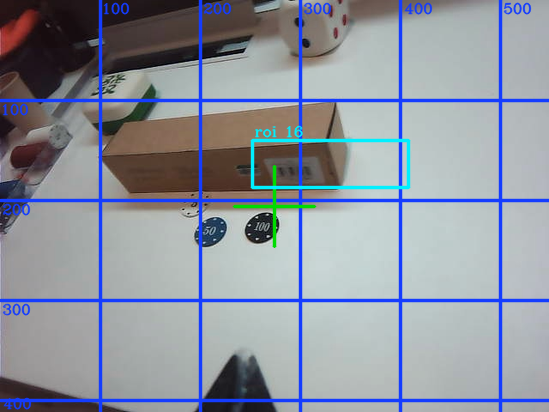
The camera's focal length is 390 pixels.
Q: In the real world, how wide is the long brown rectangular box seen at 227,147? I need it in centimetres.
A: 9.1 centimetres
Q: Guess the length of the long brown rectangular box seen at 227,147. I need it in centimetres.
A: 29.6 centimetres
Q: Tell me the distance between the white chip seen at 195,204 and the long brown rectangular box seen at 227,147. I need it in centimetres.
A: 9.6 centimetres
